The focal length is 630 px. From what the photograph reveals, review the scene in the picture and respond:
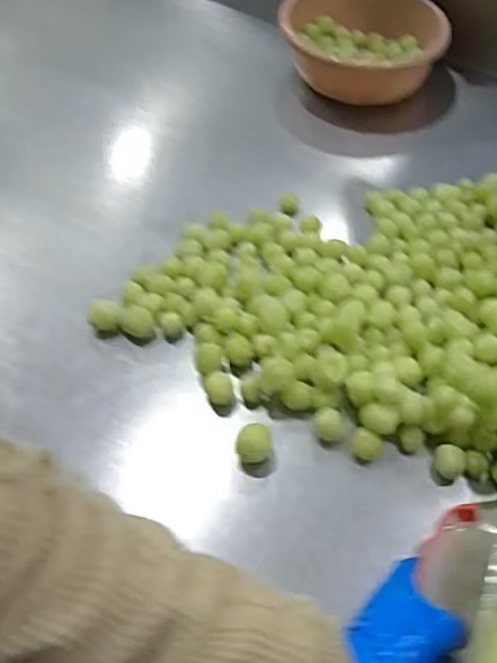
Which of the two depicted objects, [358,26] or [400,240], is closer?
[400,240]

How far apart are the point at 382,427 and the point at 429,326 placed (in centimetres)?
12.7

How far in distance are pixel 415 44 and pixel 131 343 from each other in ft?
2.023

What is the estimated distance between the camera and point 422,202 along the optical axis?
0.722 meters

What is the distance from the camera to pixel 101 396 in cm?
63.8

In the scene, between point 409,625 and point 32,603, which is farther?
point 409,625

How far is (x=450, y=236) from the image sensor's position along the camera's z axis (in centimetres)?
69.0

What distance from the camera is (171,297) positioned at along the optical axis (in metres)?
0.667

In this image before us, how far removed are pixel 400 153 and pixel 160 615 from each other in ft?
2.162

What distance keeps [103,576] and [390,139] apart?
0.683 m

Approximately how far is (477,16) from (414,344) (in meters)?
0.617

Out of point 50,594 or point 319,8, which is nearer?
point 50,594

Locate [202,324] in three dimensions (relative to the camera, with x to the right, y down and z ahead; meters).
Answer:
(-0.041, -0.011, 0.644)

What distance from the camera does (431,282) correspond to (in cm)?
65.6

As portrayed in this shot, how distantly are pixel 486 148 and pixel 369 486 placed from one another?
533mm

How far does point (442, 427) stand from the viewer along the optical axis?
0.550 meters

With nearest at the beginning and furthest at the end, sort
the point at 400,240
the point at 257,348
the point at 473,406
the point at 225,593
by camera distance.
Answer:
the point at 225,593 < the point at 473,406 < the point at 257,348 < the point at 400,240

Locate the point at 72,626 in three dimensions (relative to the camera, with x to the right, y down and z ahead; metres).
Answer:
(-0.081, 0.141, 0.338)

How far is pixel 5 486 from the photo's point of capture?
1.036 feet

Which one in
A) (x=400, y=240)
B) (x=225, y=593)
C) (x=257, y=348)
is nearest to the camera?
(x=225, y=593)

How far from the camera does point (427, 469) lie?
555mm

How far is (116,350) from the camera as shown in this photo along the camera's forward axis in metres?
0.655

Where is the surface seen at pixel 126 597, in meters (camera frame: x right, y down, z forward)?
(-0.059, 0.136, 0.357)
